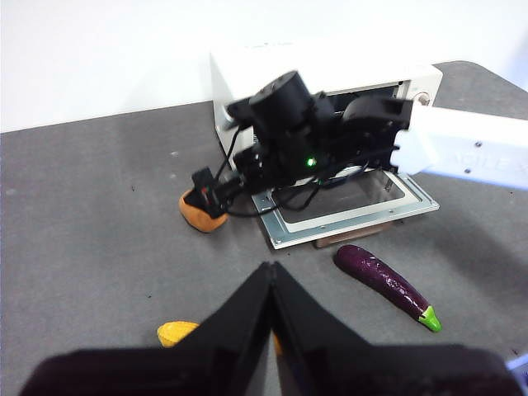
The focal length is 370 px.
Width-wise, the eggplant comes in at 0.036 metres.
